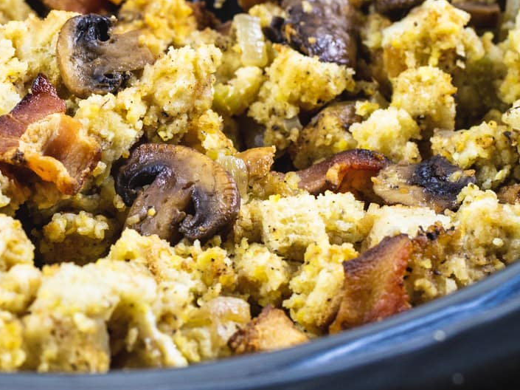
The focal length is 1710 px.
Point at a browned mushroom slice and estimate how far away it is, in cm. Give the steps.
Position in the image: (176, 193)
Edge pixels: (117, 173), (237, 213)
Apparent size = √((237 - 117)² + (213 - 173)²) = 126 px
Actual size ≈ 3.4 cm
Depth = focal length · actual size / apparent size = 1710 · 3.4 / 126 = 46.1 cm
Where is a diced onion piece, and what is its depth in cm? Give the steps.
Position in the image: (251, 40)
Edge pixels: (243, 15), (258, 66)
Apparent size = √((258 - 243)² + (66 - 15)²) = 53 px
Actual size ≈ 1.6 cm
Depth = focal length · actual size / apparent size = 1710 · 1.6 / 53 = 51.6 cm
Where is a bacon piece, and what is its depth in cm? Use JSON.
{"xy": [43, 139], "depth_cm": 45.5}
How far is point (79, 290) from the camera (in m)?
0.40
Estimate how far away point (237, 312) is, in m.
0.43
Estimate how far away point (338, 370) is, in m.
0.36
